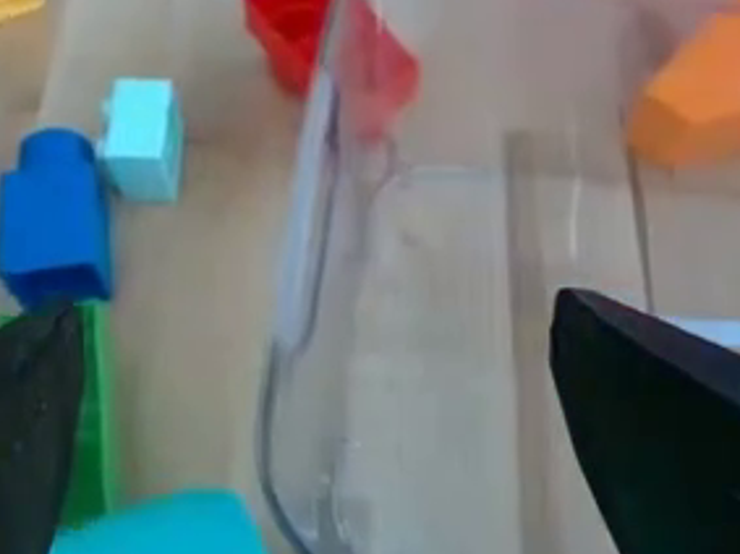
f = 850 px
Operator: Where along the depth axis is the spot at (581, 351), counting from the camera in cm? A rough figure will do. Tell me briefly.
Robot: Depth: 10 cm.
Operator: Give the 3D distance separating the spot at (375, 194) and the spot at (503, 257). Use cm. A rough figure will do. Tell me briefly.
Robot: Roughly 5 cm.
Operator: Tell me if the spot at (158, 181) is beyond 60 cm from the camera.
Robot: no
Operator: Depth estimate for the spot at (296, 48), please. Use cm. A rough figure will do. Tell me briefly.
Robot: Around 29 cm.
